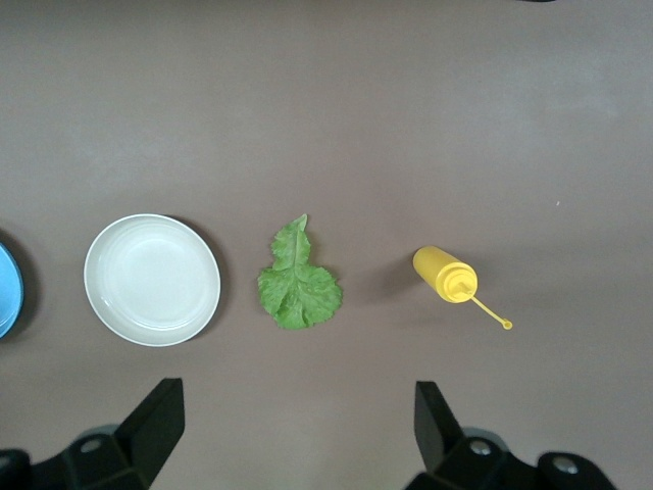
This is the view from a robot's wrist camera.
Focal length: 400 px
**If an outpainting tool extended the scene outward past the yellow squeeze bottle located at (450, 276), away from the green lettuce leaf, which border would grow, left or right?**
right

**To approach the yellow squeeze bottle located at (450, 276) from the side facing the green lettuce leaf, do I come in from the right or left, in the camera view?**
left

